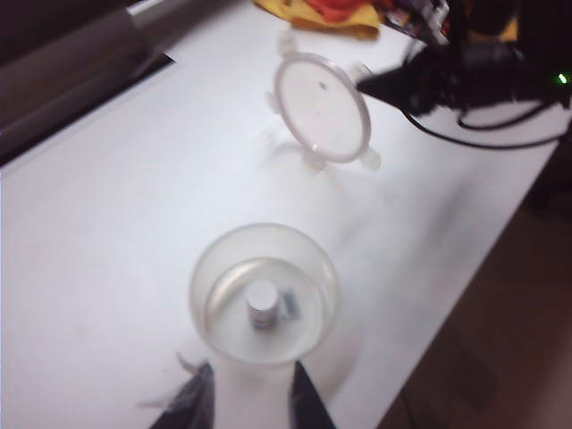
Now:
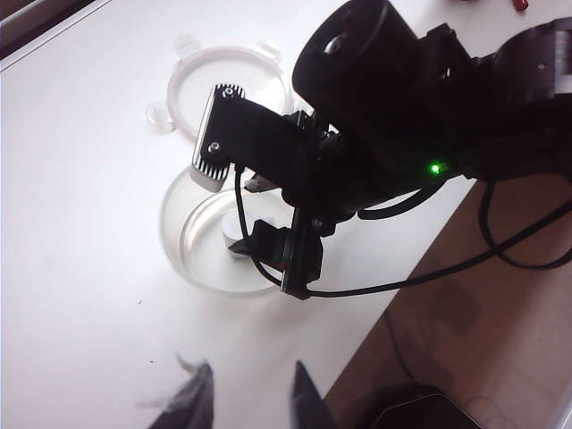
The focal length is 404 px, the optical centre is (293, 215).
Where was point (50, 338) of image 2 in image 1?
[74, 401]
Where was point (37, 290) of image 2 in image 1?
[67, 352]
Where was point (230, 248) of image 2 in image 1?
[252, 317]
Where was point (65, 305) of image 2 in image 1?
[92, 368]
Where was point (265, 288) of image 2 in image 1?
[285, 361]
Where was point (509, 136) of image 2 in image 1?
moved
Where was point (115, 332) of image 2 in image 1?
[137, 398]
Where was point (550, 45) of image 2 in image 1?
moved
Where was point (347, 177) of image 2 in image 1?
moved
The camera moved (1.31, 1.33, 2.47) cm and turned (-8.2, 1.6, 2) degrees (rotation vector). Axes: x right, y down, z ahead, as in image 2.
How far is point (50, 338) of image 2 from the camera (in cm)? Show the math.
Match in image 1: (74, 401)
Lens distortion: small
With the camera's turn undone = (74, 401) rotated by (8.2, -1.6, -2) degrees = (77, 344)
Shift in x = 77 - 50 = 27 px
Pixels from centre = 77 - 293 = -216 px
Depth = (focal length · move right - pixels from centre · move ahead) / shift = (404 · 1.31 - (-216) · 2.47) / 27 = (529.24 - (-533.52)) / 27 = 1062.76 / 27 = 39.4 cm
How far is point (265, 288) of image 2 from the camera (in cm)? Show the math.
Match in image 1: (285, 361)
Lens distortion: small
With the camera's turn undone = (285, 361) rotated by (8.2, -1.6, -2) degrees = (278, 299)
Shift in x = 278 - 265 = 13 px
Pixels from centre = 278 - 293 = -15 px
Depth = (focal length · move right - pixels from centre · move ahead) / shift = (404 · 1.31 - (-15) · 2.47) / 13 = (529.24 - (-37.05)) / 13 = 566.29 / 13 = 43.6 cm
